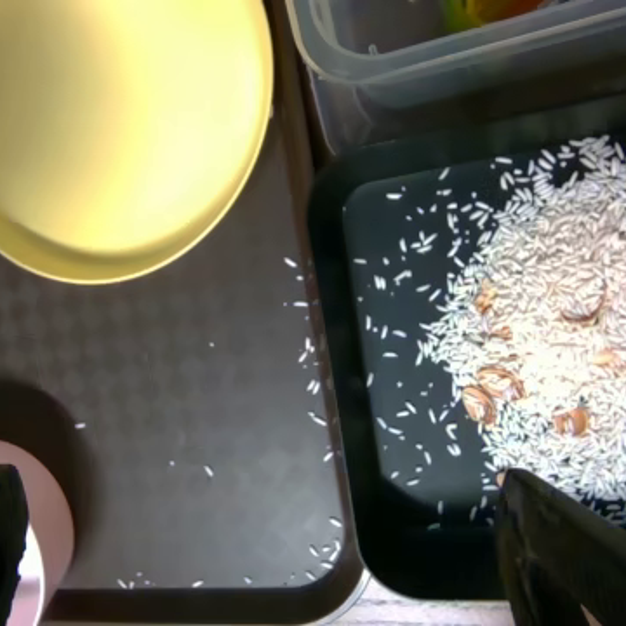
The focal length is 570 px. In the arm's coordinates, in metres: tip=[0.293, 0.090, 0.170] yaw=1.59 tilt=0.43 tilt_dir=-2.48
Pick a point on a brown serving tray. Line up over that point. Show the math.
Brown serving tray: pixel (138, 376)
Where the gripper would land: (356, 353)
Offset right in the image: about -0.112 m
Offset up in the image: about -0.018 m
Image right, in the arm's axes = (cos(yaw), sin(yaw)) = (cos(1.59), sin(1.59)) = (-0.019, 1.000)
Image up, in the arm's axes = (-sin(yaw), cos(yaw)) = (-1.000, -0.019)
Move = offset right * image right + offset up * image up = -0.112 * (-0.019, 1.000) + (-0.018) * (-1.000, -0.019) = (0.020, -0.112) m
Goal = tip + move = (0.293, 0.090) + (0.020, -0.112) = (0.313, -0.022) m
Distance to move = sqrt(0.020^2 + (-0.112)^2) = 0.114 m
Lined up before the move (within 0.02 m)? 0.114 >= 0.02, so no
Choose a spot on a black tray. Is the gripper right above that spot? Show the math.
Black tray: pixel (426, 550)
Where the gripper would land: (356, 353)
Offset right in the image: about 0.035 m
Offset up in the image: about -0.091 m
Image right, in the arm's axes = (cos(yaw), sin(yaw)) = (cos(1.59), sin(1.59)) = (-0.019, 1.000)
Image up, in the arm's axes = (-sin(yaw), cos(yaw)) = (-1.000, -0.019)
Move = offset right * image right + offset up * image up = 0.035 * (-0.019, 1.000) + (-0.091) * (-1.000, -0.019) = (0.090, 0.037) m
Goal = tip + move = (0.293, 0.090) + (0.090, 0.037) = (0.383, 0.127) m
Distance to move = sqrt(0.090^2 + 0.037^2) = 0.097 m
Lined up (within 0.02 m)? 0.097 >= 0.02, so no
